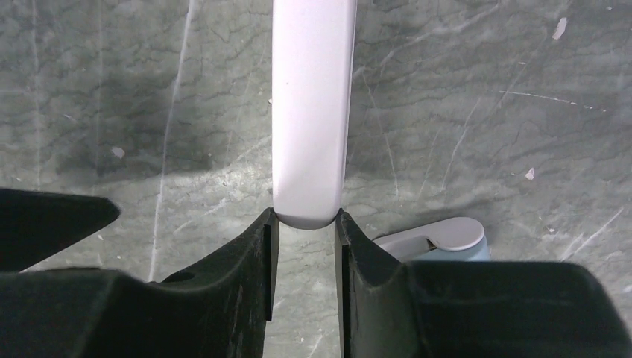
the spot at <212, 286> z-depth (cm): 6.6
viewer distance to the spot at <129, 144> (cm): 18.1
front-most of the spot at <502, 182>, the spot at <599, 318>: spot at <599, 318>
the spot at <149, 78> distance from viewpoint (cm): 16.4
viewer distance to the spot at <106, 140> (cm): 18.1
real distance the spot at <106, 140> to the spot at <149, 78> (cm): 4.8
